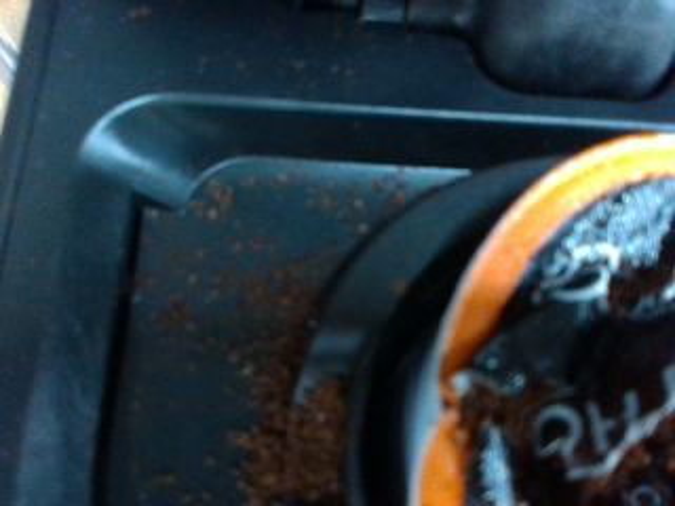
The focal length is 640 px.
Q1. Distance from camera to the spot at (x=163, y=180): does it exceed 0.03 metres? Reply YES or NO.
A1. YES

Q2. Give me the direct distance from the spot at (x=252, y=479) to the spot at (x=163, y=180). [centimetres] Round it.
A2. around 3 centimetres

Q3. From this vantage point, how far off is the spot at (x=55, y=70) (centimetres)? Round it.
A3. around 7 centimetres

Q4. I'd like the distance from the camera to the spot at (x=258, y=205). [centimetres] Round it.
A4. around 7 centimetres

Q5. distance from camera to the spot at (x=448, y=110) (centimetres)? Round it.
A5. around 7 centimetres

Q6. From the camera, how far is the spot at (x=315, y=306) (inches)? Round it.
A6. around 3 inches

